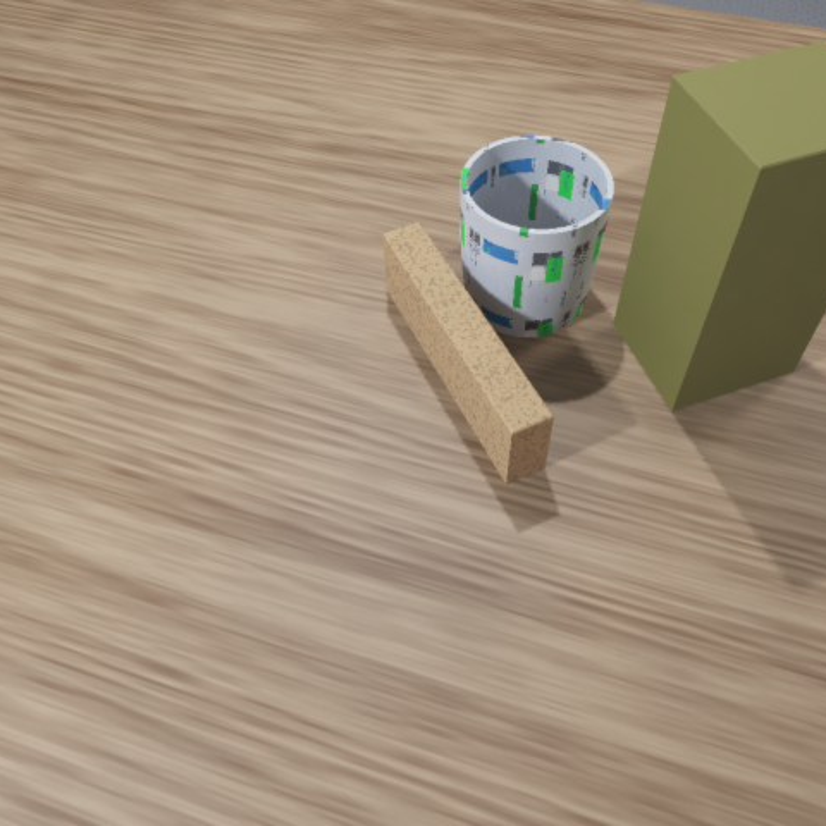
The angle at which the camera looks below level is 54°.
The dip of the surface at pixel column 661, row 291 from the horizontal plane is 90°.
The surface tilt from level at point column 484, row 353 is 0°.
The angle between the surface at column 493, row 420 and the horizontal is 89°.
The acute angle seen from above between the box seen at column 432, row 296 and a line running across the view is 66°.
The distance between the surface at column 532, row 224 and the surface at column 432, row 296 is 10 centimeters.
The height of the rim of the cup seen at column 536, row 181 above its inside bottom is 8 centimeters.
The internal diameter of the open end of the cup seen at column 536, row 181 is 7 centimeters.
